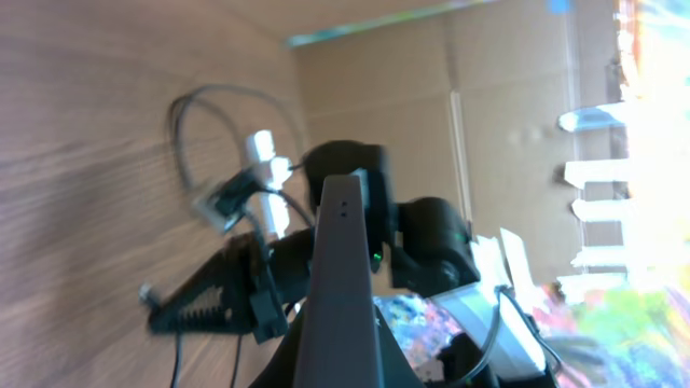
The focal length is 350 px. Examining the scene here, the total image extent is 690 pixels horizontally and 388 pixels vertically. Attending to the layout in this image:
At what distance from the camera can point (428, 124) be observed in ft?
3.268

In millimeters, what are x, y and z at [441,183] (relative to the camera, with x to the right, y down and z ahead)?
(277, -32, 1020)

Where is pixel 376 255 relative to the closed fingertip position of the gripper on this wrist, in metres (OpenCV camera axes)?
(0.029, 0.022, 0.223)

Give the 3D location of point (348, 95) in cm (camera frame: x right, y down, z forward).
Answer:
(0.8, -29.1, 102.7)

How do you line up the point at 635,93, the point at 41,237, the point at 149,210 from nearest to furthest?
the point at 41,237
the point at 149,210
the point at 635,93

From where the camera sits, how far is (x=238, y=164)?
64.8 centimetres

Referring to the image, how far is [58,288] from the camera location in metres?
0.307

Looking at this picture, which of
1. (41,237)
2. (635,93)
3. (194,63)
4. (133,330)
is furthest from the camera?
(635,93)

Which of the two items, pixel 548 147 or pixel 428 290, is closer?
pixel 428 290

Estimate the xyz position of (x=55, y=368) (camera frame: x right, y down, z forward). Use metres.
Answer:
(-0.248, 0.148, 0.296)

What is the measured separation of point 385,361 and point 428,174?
3.253 feet

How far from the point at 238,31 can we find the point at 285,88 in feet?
0.770

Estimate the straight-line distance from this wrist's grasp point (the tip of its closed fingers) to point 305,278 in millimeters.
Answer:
207

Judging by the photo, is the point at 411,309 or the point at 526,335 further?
the point at 411,309

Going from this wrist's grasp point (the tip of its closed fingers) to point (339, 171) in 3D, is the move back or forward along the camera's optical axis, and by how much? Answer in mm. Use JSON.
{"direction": "forward", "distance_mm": 176}

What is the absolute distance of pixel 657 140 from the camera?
2.909 feet

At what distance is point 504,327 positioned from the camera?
367 millimetres

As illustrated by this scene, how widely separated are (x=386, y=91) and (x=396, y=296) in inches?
25.12

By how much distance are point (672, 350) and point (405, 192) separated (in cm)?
86.4

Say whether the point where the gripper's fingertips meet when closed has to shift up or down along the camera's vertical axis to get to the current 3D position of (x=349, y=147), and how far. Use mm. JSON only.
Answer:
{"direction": "up", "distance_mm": 73}

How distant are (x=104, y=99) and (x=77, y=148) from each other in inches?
2.75

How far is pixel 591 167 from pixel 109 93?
3.507 feet

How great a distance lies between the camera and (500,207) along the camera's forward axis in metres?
0.999

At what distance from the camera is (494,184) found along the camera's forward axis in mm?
991

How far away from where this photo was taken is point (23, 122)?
299 millimetres

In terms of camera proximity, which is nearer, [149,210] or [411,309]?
[149,210]

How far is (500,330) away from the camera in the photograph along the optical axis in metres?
0.369
